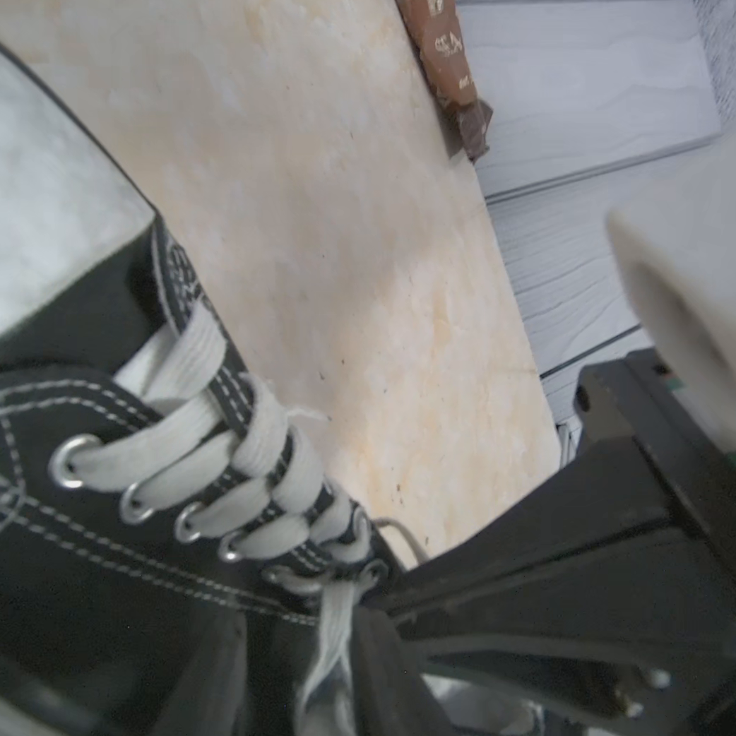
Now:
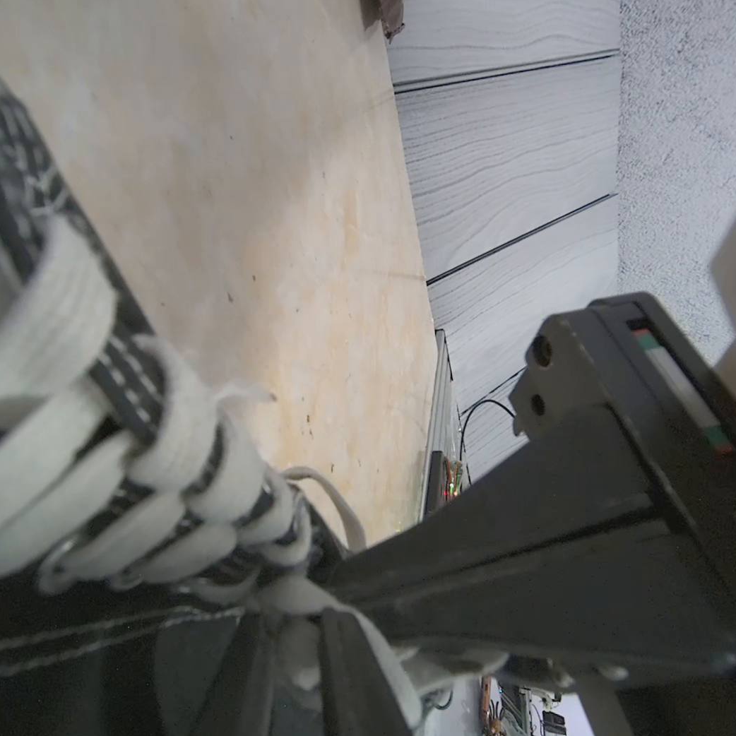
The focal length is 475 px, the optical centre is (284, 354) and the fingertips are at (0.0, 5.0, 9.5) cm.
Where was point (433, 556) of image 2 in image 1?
[477, 565]
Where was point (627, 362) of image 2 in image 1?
[652, 400]
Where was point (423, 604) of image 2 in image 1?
[468, 606]
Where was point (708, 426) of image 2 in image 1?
[730, 452]
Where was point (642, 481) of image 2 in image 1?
[661, 497]
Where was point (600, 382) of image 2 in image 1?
[624, 417]
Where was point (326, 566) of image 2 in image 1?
[390, 578]
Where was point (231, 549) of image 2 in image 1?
[304, 540]
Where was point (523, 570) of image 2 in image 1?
[553, 574]
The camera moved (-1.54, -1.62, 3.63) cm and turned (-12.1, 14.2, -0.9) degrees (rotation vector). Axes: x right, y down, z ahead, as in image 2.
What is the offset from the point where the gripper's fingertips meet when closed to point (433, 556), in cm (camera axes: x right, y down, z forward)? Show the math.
Same point in image 1: (477, 565)
Lens distortion: small
Without the rotation = (477, 565) rotated by (12.1, -14.2, 0.9) degrees = (340, 446)
Parallax in y = 446 − 556 = -110 px
Pixels from centre = 446 − 354 = 92 px
Depth = (focal length × move down − pixels from centre × move ahead) / parallax = (475 × (-1.62) − 92 × 3.63) / (-110) = (-769.5 − 333.96) / (-110) = -1103.46 / (-110) = 10.0 cm
Right of the camera ≈ 3.1 cm
Down from the camera ≈ 3.9 cm
From the fingertips = (right, down, depth) − fingertips = (3.1, 3.9, 10.0) − (0.0, 5.0, 9.5) = (3.1, -1.1, 0.5) cm
Between the fingers? maybe
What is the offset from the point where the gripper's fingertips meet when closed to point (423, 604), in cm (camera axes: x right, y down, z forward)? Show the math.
Same point in image 1: (468, 606)
Lens distortion: small
Without the rotation = (468, 606) rotated by (12.1, -14.2, 0.9) degrees = (330, 480)
Parallax in y = 480 − 604 = -124 px
Pixels from centre = 480 − 354 = 126 px
Depth = (focal length × move down − pixels from centre × move ahead) / parallax = (475 × (-1.62) − 126 × 3.63) / (-124) = (-769.5 − 457.38) / (-124) = -1226.88 / (-124) = 9.9 cm
Right of the camera ≈ 2.9 cm
Down from the camera ≈ 4.9 cm
From the fingertips = (right, down, depth) − fingertips = (2.9, 4.9, 9.9) − (0.0, 5.0, 9.5) = (2.9, -0.1, 0.4) cm
Between the fingers? maybe
